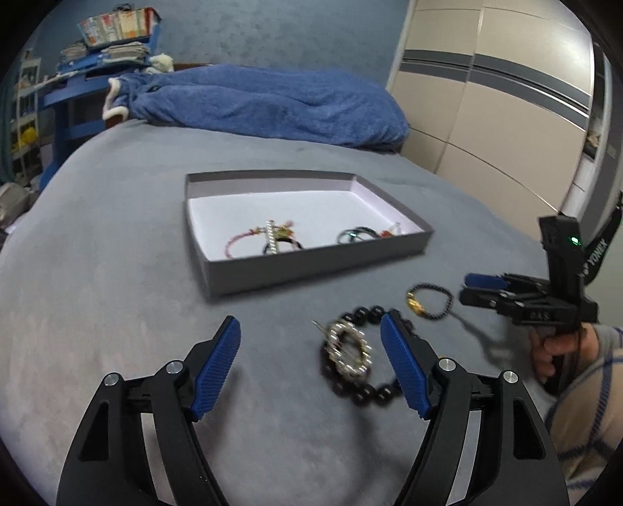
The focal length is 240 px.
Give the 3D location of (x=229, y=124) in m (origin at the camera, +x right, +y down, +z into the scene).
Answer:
(-0.321, -0.521, 0.796)

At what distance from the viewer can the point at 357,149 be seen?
3.169 ft

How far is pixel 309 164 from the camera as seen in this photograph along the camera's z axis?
0.553 metres

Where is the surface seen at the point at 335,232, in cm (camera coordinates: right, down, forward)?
(3.0, -3.1, 29.8)

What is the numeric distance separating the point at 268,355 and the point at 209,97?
1.000m

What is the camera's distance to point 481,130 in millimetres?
1056

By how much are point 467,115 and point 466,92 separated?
187mm

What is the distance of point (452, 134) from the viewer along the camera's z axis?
1.268 metres

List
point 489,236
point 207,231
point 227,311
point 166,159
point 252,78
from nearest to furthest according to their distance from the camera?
point 227,311
point 207,231
point 166,159
point 489,236
point 252,78

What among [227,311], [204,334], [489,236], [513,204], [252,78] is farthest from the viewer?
[513,204]

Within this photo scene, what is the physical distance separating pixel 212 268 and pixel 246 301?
0.041m

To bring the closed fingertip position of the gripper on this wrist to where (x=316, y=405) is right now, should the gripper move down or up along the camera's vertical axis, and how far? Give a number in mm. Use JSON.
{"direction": "down", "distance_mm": 55}

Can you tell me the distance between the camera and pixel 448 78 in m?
1.146

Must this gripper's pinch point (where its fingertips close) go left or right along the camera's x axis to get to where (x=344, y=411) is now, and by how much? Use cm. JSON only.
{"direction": "right", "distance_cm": 2.0}

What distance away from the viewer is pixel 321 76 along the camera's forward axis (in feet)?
3.351

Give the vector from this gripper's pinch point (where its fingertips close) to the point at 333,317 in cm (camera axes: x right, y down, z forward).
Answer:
(1.8, 1.3, 5.9)

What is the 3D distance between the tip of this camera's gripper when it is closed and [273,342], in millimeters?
45

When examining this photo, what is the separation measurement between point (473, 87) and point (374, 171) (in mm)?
1275

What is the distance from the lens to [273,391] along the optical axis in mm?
129

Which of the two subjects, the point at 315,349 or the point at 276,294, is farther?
the point at 276,294

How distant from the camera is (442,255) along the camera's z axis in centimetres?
32.6

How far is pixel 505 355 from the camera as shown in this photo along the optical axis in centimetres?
18.0

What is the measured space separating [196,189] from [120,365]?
0.244 metres

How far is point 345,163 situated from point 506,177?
3.561 feet

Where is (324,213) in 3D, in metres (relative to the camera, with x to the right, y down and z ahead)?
(0.018, -0.063, 0.336)

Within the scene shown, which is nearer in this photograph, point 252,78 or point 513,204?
point 252,78

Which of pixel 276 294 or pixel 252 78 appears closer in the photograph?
pixel 276 294
